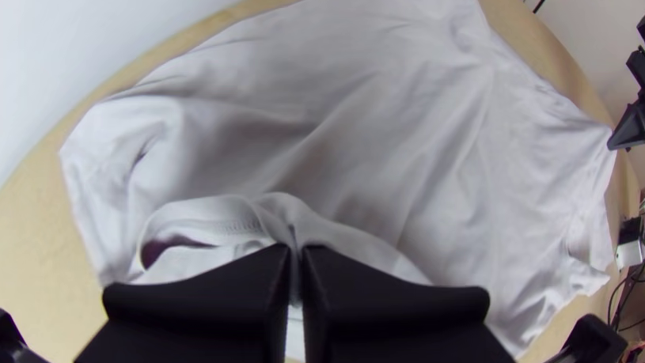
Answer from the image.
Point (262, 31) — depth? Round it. approximately 0.26 m
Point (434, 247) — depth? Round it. approximately 0.21 m
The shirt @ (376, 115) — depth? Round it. approximately 0.24 m
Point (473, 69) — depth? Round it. approximately 0.28 m
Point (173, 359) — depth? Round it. approximately 0.03 m
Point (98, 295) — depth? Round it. approximately 0.17 m
